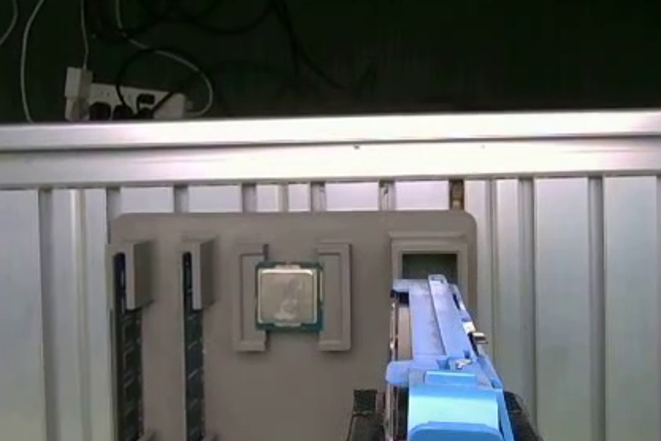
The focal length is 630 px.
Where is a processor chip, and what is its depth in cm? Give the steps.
Location: (287, 286)
Opposite edges: (289, 264), (289, 329)
Apparent span = 329 - 264 = 65 px
Real span: about 3.6 cm
Distance from the camera = focal length * real span / apparent span = 630 * 3.6 / 65 = 34.9 cm
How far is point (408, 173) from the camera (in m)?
0.359
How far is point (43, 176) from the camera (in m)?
0.360
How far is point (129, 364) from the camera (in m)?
0.338
